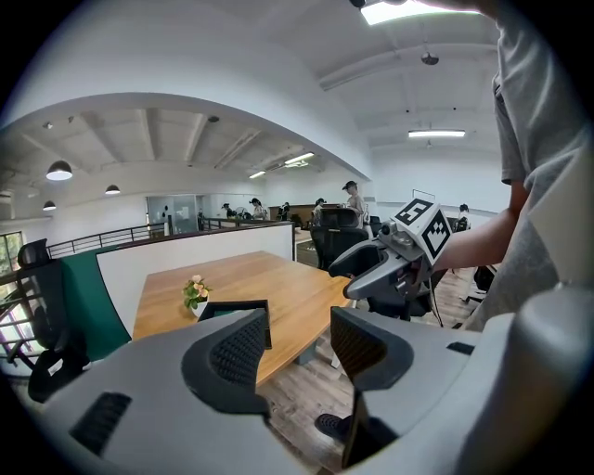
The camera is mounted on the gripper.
Operator: What distance separates the surface at <272, 364> from the camera?
Robot: Looks like 0.29 m.
Operator: What distance separates the surface at <190, 224> from the camera?
Robot: Looks like 4.81 m.
Operator: What distance separates the surface at <233, 202> from the camera?
Robot: Looks like 5.50 m.
Operator: What distance separates the surface at <344, 111> from the camera?
Robot: Looks like 2.33 m.
Operator: What distance separates the surface at <183, 182> from the camera?
Robot: Looks like 4.27 m.
